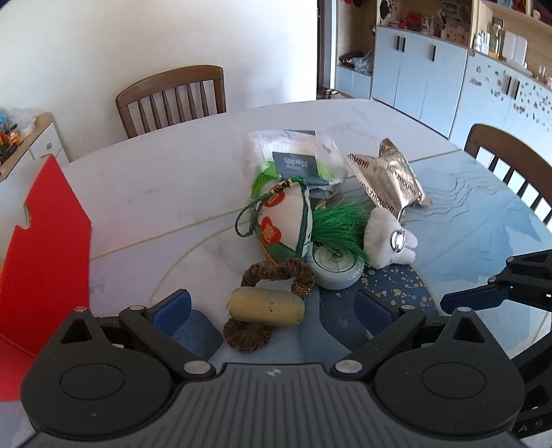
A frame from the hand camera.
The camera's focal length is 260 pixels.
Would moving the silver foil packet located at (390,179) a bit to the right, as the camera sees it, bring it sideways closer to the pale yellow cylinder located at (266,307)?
no

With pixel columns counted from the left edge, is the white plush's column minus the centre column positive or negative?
positive

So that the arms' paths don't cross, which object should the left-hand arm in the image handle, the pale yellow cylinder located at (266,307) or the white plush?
the pale yellow cylinder

